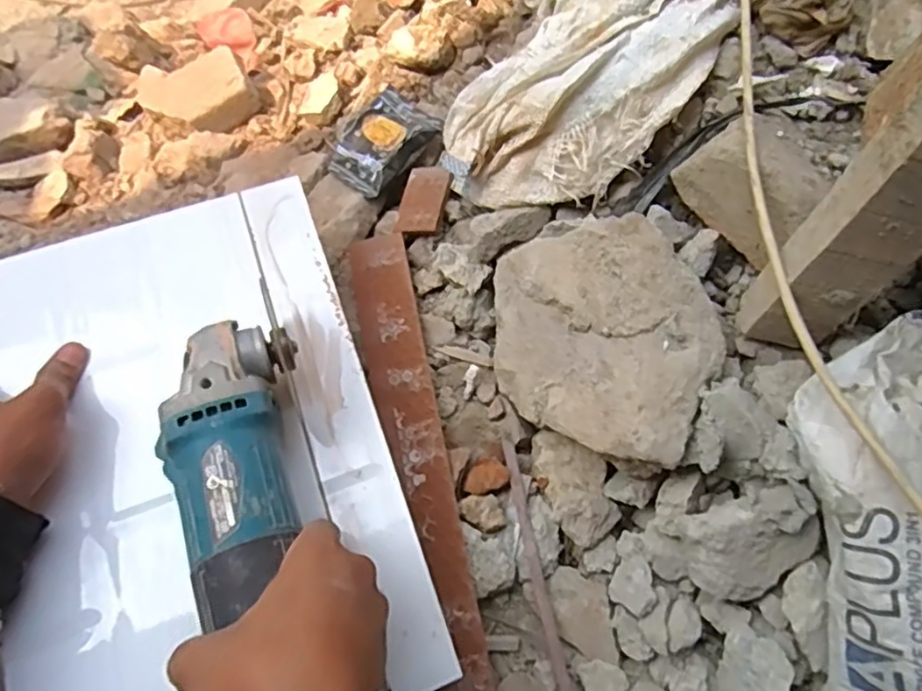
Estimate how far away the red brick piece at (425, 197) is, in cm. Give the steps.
Endpoints: (434, 166), (413, 236)
Physical span ~ 6.9 cm
Apparent span = sqrt((434 - 413)**2 + (236 - 166)**2) = 73 px
Focal length ~ 650 px
Distance = focal length * physical span / apparent span = 650 * 6.9 / 73 = 61.4 cm
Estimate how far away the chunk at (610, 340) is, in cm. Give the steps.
Endpoints: (628, 214), (628, 459)
Physical span ~ 19.5 cm
Apparent span = 459 - 214 = 245 px
Distance = focal length * physical span / apparent span = 650 * 19.5 / 245 = 51.7 cm
